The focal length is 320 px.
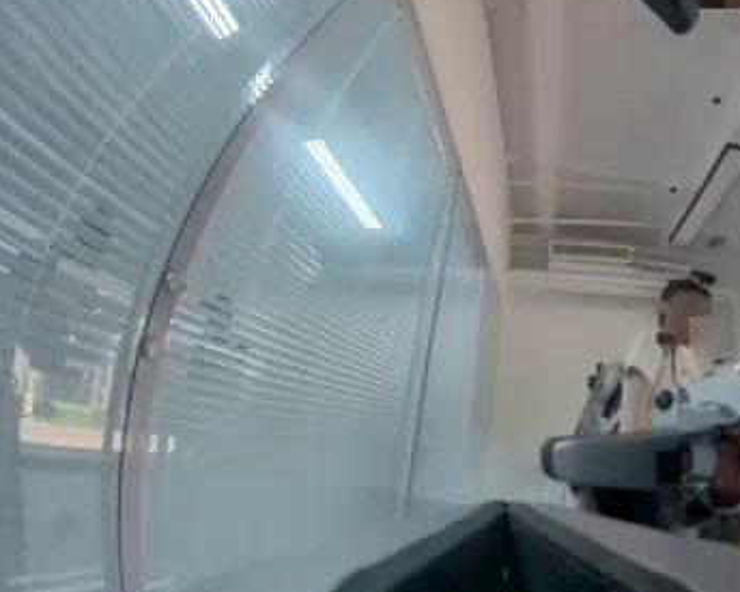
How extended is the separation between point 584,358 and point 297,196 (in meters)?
3.091

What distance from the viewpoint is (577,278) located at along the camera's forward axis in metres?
2.900

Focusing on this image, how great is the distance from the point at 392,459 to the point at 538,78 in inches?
101.45

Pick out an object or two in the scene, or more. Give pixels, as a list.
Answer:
- blinds (29,229)

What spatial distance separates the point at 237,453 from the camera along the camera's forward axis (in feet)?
1.848

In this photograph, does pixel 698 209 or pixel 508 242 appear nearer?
pixel 698 209

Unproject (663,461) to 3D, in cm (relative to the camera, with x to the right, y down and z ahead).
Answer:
(14.6, 8.5, 10.7)

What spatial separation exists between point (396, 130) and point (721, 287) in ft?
12.928

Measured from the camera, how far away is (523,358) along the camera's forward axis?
2955mm

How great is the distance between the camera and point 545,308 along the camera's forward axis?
3.106 m

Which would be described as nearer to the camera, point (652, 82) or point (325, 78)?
point (325, 78)

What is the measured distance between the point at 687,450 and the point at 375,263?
93.5cm

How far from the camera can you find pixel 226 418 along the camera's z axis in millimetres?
556

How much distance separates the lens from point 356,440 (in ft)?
2.890

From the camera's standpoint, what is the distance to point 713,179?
1294mm

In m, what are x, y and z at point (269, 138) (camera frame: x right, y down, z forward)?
(-0.203, -0.300, 0.639)

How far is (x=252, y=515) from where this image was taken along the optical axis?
0.562 meters

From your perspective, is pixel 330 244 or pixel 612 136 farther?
pixel 612 136
